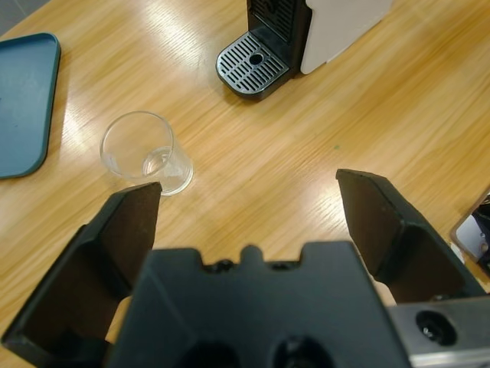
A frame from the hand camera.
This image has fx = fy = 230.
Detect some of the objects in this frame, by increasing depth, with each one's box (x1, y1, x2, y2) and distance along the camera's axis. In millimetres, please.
1. black and silver object: [2, 169, 490, 368]; 80 mm
2. black and silver object: [216, 0, 392, 100]; 274 mm
3. clear glass cup: [100, 111, 193, 196]; 278 mm
4. blue tray: [0, 33, 60, 178]; 345 mm

